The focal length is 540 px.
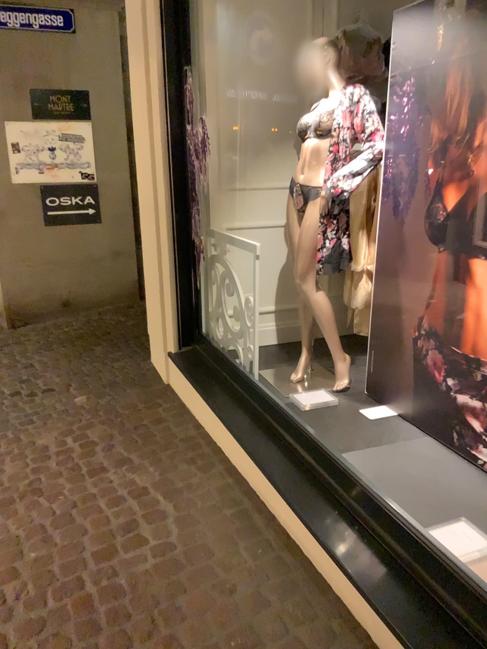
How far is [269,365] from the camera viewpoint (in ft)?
12.9

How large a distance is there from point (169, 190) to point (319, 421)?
1623mm

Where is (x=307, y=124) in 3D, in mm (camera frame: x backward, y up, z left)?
(-2697, 964, -322)

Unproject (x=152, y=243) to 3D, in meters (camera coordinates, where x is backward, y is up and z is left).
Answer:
(-3.47, 0.47, 0.58)

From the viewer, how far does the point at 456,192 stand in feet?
6.94

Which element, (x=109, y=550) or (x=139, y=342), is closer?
(x=109, y=550)

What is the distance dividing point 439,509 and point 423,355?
642mm

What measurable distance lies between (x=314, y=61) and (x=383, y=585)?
2.38 metres

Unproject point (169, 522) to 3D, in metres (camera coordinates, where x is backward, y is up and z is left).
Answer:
(-2.17, -0.82, 0.29)

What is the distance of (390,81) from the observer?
2375 millimetres

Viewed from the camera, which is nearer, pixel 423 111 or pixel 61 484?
pixel 423 111

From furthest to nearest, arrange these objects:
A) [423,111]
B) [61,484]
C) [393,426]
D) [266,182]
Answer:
[266,182] → [393,426] → [61,484] → [423,111]

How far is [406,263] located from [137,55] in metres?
2.25

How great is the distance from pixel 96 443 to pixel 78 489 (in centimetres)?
45

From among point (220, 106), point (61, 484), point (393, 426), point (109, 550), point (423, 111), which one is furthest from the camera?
point (220, 106)

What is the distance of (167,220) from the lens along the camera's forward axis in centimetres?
332

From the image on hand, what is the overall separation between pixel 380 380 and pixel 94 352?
2.59 m

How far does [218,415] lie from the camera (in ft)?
8.95

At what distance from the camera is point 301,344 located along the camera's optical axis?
333 centimetres

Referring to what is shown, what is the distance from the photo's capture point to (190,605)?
1.73m

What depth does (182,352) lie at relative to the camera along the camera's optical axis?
3.40 m

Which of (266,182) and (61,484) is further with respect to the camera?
(266,182)

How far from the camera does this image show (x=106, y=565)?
1.94m
